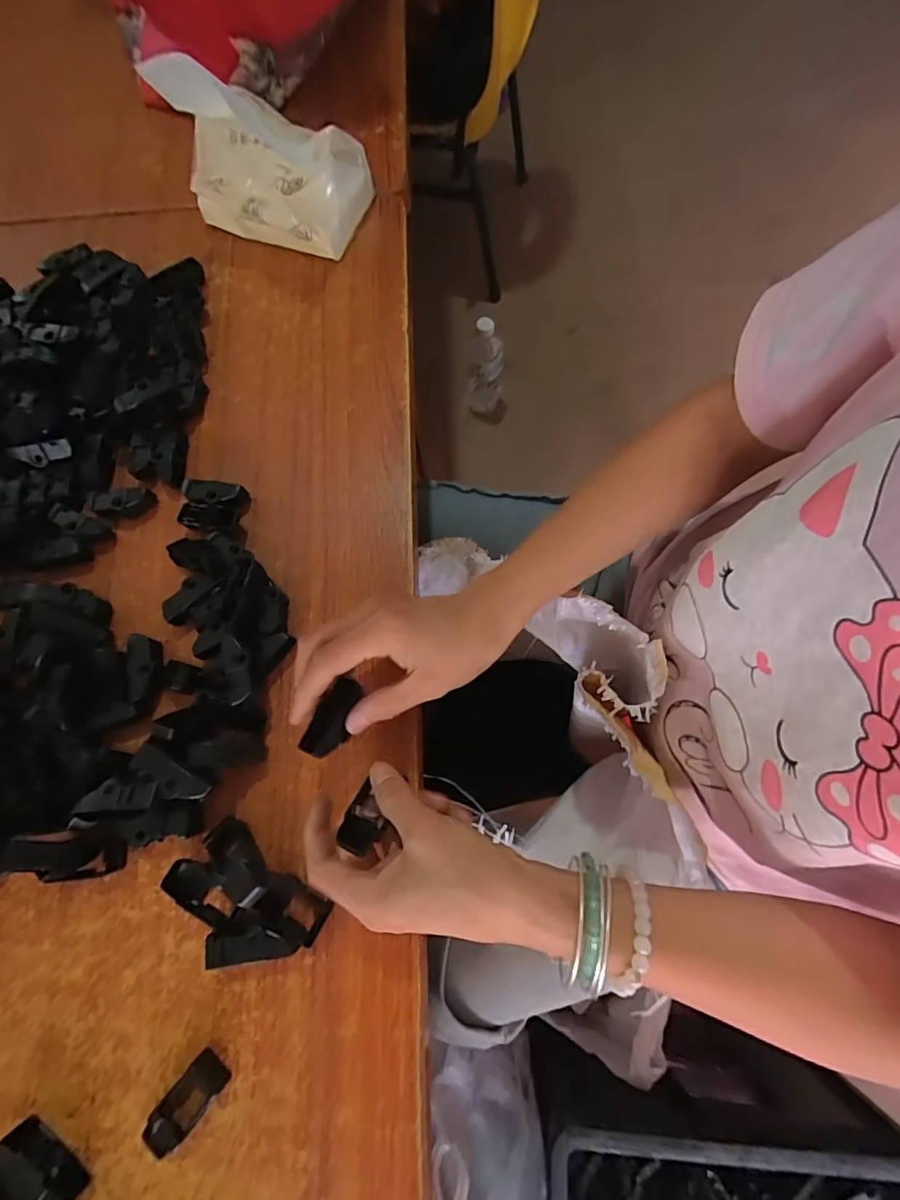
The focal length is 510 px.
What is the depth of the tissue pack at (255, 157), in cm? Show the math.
Endpoints: (137, 74), (373, 187)
True span ~ 21.0 cm
Span in pixels = sqrt((373 - 137)**2 + (187 - 74)**2) = 262 px
Depth = focal length * true span / span in pixels = 510 * 21.0 / 262 = 40.9 cm
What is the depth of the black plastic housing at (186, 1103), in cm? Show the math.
Endpoints: (222, 1059), (149, 1151)
True span ~ 6.4 cm
Span in pixels = sqrt((222 - 149)**2 + (1151 - 1059)**2) = 117 px
Depth = focal length * true span / span in pixels = 510 * 6.4 / 117 = 27.9 cm
